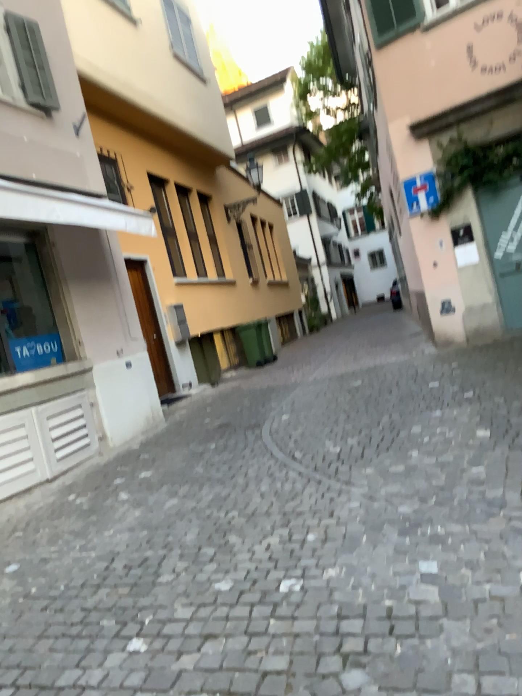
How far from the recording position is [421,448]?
4188mm

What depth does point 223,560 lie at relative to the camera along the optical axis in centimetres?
309

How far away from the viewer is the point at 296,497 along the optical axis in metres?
3.87

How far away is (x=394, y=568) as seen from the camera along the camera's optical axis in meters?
2.69

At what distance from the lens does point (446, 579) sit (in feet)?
8.27

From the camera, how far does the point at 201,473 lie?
4.61 meters

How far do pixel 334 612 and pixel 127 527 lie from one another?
1837 millimetres

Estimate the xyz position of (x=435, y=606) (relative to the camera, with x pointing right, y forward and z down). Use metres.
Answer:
(0.72, 2.35, 1.09)

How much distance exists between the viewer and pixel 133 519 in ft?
13.0

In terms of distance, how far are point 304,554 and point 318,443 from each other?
71.8 inches

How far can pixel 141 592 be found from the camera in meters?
2.93

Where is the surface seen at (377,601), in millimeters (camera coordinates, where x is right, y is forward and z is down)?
(506, 2463, 1114)

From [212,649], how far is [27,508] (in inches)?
118

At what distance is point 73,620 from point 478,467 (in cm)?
245

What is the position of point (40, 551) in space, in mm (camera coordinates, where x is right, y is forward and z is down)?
(-1408, 3703, 1360)

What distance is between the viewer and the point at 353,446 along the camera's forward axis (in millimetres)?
4605
